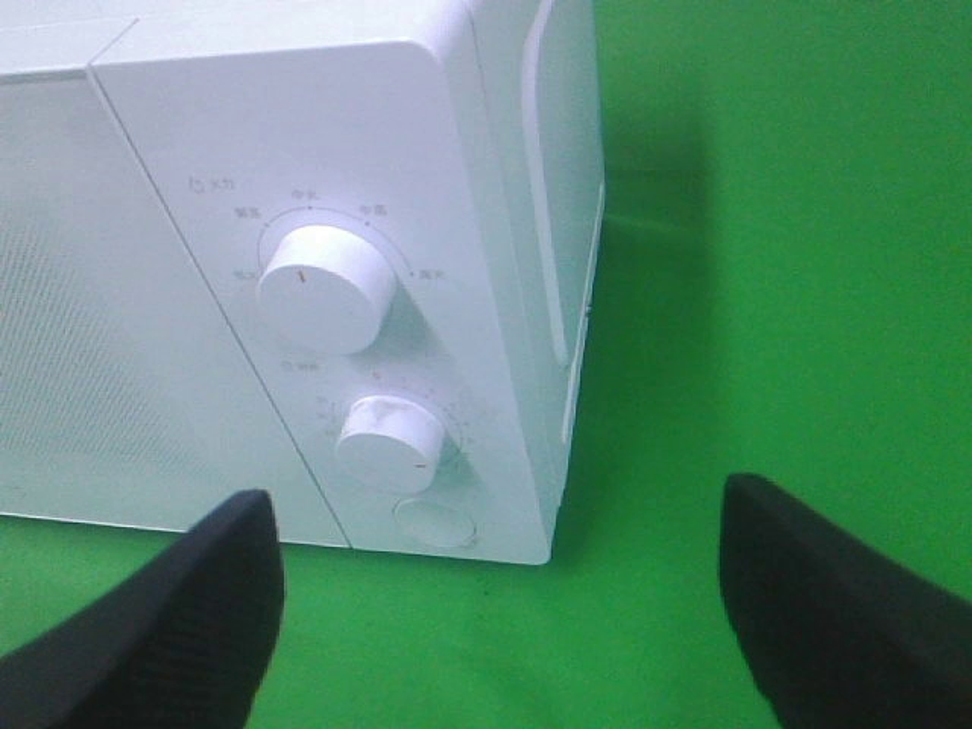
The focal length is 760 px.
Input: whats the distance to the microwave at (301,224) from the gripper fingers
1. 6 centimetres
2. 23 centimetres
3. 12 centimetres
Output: 3.
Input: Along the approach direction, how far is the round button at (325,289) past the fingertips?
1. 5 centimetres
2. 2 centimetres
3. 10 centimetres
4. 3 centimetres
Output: 3.
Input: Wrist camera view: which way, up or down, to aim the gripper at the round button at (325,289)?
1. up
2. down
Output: 1.
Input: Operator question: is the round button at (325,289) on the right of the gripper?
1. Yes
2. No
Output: 2.
